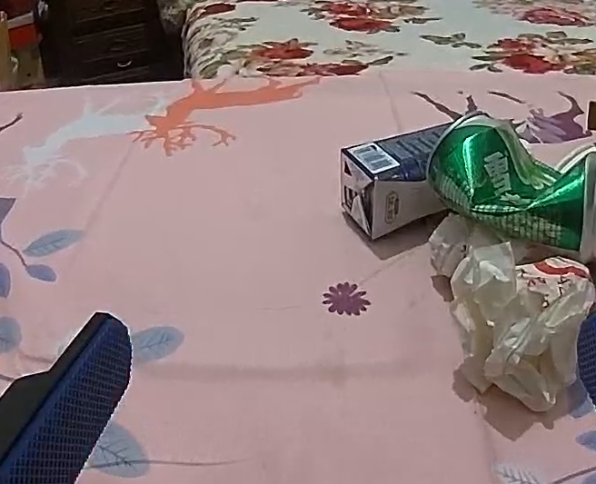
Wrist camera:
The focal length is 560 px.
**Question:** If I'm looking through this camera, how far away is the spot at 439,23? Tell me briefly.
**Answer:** The camera is 100.8 centimeters from the spot at 439,23.

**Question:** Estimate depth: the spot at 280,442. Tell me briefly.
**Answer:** I'd say 25.2 centimeters.

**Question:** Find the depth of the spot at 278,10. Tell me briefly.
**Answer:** Around 114.4 centimeters.

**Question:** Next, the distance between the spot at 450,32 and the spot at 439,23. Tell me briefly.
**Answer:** About 6.6 centimeters apart.

